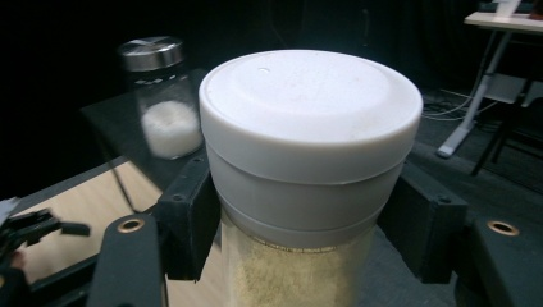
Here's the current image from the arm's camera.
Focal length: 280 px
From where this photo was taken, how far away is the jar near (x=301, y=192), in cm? Roughly 5.9 cm.
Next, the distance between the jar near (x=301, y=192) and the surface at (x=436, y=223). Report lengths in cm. Around 3.8 cm.
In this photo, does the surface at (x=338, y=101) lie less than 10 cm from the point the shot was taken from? yes
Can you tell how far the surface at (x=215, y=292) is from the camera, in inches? About 14.4 in.
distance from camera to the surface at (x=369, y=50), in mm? Close to 2056 mm.
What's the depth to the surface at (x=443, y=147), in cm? Looks like 164.0 cm.
